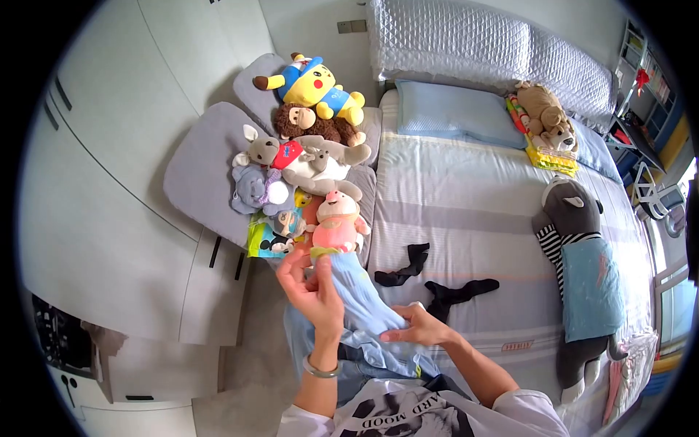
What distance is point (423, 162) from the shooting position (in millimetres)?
860

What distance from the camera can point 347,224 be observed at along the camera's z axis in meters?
0.652

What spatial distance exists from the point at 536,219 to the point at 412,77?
965mm

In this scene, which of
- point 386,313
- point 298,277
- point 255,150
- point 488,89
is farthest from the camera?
point 488,89

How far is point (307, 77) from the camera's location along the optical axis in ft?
2.392

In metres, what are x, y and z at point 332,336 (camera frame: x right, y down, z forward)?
(-0.043, 0.158, 0.305)

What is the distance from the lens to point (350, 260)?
1.073 feet

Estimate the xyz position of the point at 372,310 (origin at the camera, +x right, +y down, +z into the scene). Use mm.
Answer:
(17, 127, 341)

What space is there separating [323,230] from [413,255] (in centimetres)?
28.9

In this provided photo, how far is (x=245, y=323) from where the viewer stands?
101.2 centimetres

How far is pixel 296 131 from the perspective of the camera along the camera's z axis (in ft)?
2.582

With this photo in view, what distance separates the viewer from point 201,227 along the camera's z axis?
0.754 metres

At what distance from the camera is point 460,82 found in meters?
0.984

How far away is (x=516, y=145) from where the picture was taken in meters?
0.872

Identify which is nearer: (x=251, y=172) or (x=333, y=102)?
(x=251, y=172)

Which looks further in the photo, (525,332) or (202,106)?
(202,106)

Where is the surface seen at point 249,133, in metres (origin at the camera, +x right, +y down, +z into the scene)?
(-0.324, -0.278, 0.542)

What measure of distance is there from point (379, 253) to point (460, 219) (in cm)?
32.3

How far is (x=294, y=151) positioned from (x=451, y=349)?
2.060ft

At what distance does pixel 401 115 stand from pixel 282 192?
685 mm

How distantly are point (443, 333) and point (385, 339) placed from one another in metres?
0.102

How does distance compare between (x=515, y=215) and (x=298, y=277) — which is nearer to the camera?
(x=298, y=277)

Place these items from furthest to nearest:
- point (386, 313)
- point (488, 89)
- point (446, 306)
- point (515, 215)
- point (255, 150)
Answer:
1. point (488, 89)
2. point (515, 215)
3. point (446, 306)
4. point (255, 150)
5. point (386, 313)
